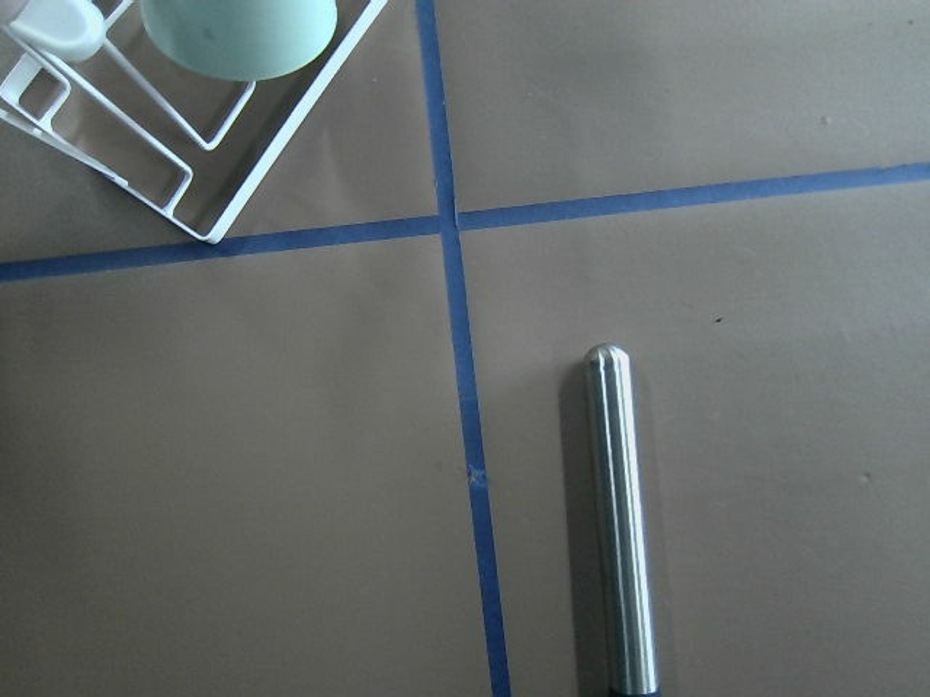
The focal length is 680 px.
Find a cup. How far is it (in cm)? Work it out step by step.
Location: (227, 39)
Opposite edges: (153, 40), (329, 40)
Size in pixels = 329 - 153 = 176 px
Real size ≈ 6.6 cm
Distance from the camera = focal length × real size / size in pixels = 680 × 6.6 / 176 = 25.5 cm
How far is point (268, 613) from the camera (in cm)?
34.9
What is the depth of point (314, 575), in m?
0.350
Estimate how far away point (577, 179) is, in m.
0.356
